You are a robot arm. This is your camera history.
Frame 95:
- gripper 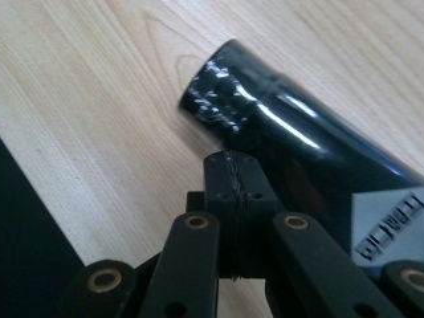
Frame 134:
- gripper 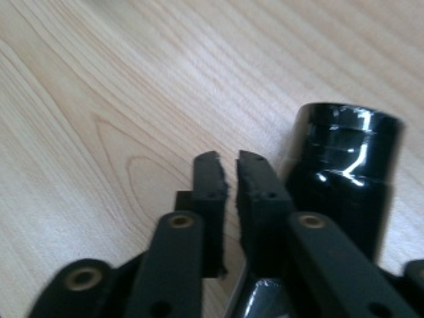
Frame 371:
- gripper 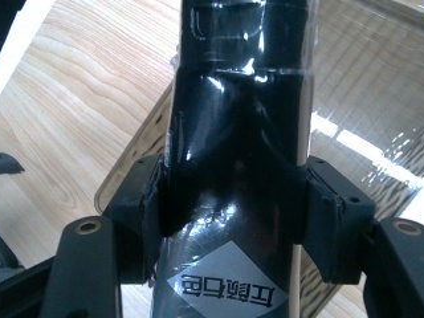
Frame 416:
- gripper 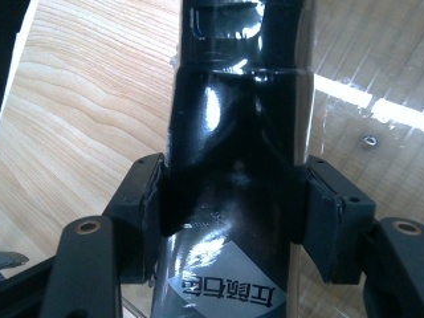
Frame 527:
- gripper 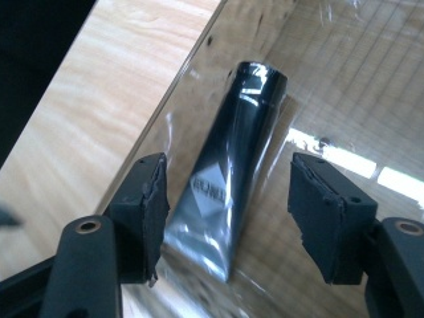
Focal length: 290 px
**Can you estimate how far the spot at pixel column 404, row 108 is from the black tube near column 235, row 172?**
~11.3 cm

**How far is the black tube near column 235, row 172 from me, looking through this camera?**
~19.2 cm

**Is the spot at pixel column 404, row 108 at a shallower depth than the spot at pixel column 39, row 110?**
yes

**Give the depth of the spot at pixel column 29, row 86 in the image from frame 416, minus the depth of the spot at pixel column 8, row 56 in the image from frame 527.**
-70.9 cm

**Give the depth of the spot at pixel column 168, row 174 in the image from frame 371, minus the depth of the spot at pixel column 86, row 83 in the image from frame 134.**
-6.9 cm

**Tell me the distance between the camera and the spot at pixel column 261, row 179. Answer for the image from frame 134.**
~8.3 cm

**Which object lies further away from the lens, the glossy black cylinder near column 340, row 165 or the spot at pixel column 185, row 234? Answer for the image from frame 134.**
the glossy black cylinder near column 340, row 165

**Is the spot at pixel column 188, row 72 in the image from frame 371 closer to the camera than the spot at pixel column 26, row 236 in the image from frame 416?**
yes

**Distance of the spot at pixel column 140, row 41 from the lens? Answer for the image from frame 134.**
~15.4 cm

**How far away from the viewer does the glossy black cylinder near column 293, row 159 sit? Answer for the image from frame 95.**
~11.3 cm

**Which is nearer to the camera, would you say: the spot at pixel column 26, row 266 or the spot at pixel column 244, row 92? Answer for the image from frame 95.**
the spot at pixel column 244, row 92

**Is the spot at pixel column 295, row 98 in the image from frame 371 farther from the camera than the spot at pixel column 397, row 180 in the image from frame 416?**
no

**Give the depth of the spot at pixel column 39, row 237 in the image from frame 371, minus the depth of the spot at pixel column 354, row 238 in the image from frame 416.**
24.4 cm

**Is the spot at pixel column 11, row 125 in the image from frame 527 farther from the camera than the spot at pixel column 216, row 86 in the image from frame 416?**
yes

